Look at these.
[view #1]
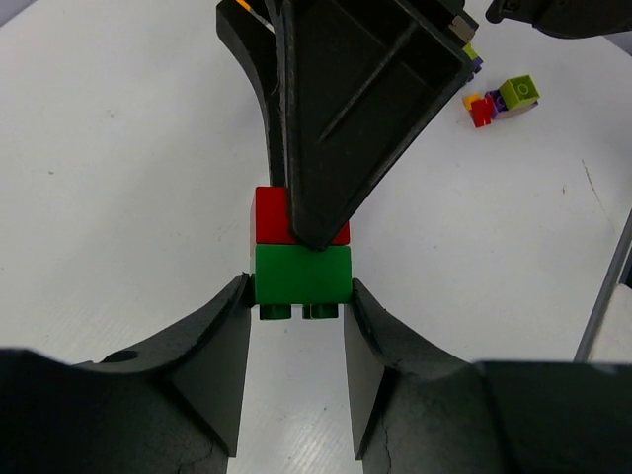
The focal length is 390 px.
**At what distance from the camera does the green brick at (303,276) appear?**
12.7 centimetres

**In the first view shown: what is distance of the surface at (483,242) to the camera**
43.2 centimetres

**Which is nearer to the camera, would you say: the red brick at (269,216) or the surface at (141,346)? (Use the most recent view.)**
The surface at (141,346)

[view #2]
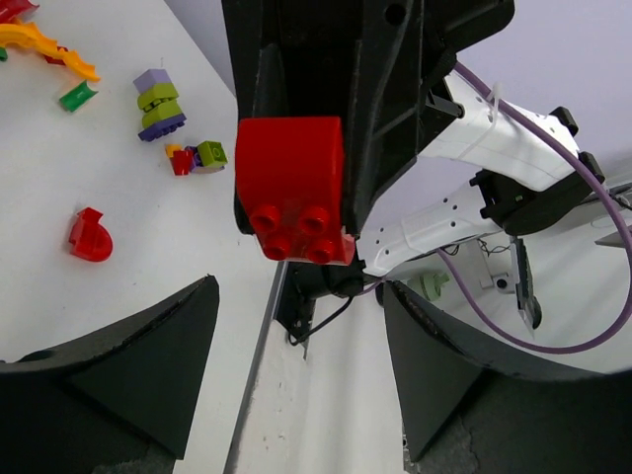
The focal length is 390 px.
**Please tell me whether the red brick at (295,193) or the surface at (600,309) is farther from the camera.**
The surface at (600,309)

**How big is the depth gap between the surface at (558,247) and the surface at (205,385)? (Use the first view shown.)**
37.0 centimetres

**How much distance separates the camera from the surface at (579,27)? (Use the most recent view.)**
60.6 centimetres

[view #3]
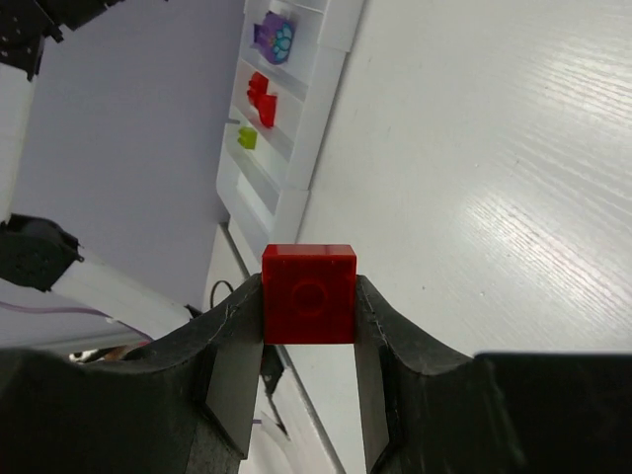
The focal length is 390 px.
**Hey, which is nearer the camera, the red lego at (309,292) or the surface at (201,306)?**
The red lego at (309,292)

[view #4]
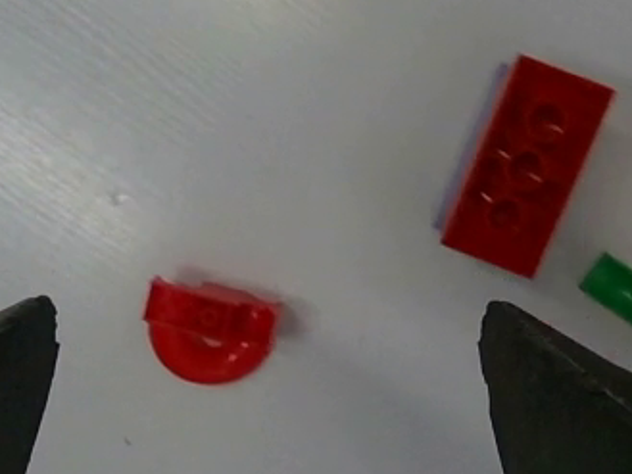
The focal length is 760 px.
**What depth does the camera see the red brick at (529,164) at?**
23.7 centimetres

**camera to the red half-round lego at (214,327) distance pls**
27.6 centimetres

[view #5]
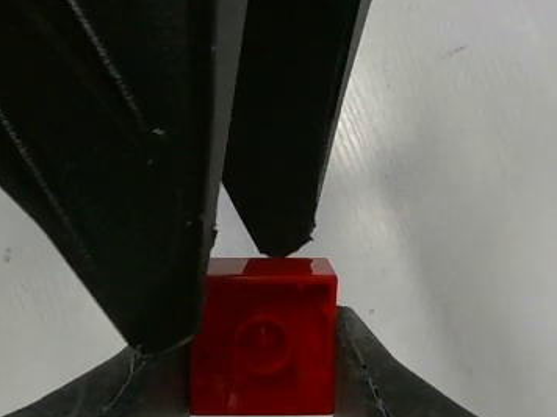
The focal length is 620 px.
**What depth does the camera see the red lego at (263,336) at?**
12.9 centimetres

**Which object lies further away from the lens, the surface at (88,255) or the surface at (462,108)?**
The surface at (462,108)

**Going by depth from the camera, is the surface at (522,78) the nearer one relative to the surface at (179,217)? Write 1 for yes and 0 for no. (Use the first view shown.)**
0

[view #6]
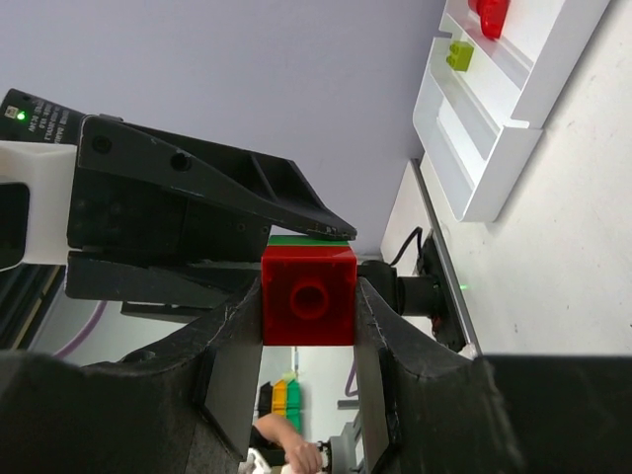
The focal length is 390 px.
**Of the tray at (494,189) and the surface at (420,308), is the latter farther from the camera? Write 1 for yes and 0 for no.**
1

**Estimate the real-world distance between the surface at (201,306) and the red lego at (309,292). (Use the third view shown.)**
94.7 centimetres

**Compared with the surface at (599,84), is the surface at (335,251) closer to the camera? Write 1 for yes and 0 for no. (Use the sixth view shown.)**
1

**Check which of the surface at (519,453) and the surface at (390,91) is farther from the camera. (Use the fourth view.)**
The surface at (390,91)

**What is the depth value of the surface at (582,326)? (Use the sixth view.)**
32.1 centimetres

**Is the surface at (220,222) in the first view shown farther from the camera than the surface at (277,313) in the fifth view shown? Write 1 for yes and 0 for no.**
1

